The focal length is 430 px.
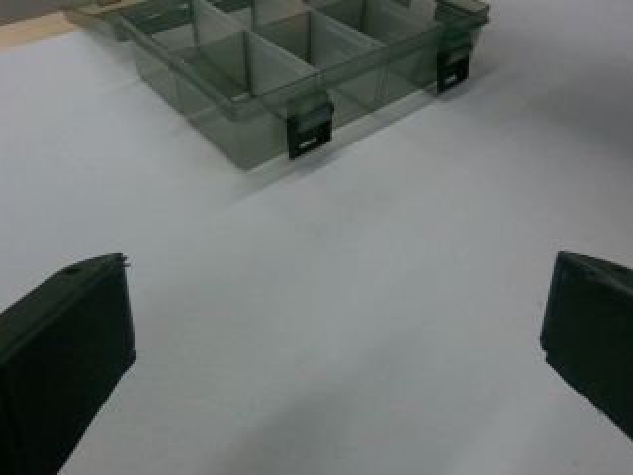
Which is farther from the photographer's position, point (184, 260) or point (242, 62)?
point (242, 62)

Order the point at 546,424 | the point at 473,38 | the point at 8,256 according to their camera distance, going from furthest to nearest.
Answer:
the point at 473,38 > the point at 8,256 > the point at 546,424

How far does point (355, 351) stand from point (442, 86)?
19.2 cm

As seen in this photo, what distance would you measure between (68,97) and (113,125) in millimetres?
45

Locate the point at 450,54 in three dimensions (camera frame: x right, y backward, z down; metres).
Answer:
(0.082, -0.265, -0.112)

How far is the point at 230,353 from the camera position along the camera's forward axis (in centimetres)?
16.0

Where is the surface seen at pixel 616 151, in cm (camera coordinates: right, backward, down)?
(17.8, -26.0, -5.1)

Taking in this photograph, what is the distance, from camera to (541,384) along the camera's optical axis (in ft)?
0.52

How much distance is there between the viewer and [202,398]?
14.8 centimetres

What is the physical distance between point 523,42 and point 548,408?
0.31 meters

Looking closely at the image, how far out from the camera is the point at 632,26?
38.7cm

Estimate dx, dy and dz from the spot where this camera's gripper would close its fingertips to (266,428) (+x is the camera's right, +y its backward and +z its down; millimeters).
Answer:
(-23, -29, 56)

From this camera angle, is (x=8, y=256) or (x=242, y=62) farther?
(x=242, y=62)

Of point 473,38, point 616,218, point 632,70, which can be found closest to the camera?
point 616,218

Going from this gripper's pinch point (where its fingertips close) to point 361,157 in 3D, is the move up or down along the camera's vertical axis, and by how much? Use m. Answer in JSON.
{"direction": "up", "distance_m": 0.052}

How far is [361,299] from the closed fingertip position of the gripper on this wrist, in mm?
69

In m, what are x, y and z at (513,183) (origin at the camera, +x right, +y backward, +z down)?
(0.106, -0.234, -0.029)

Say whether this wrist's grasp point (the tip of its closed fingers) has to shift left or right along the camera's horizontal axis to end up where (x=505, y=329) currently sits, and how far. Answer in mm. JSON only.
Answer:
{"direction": "right", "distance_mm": 70}

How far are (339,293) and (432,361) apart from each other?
4.5 cm

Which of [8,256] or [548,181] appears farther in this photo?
[548,181]

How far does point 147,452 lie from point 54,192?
0.14 m

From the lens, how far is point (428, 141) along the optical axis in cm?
25.4

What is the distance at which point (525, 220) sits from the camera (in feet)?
0.71

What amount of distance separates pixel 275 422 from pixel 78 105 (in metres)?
0.23

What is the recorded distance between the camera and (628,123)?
0.28m

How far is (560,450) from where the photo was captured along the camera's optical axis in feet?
0.48

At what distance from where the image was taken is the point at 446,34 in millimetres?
255
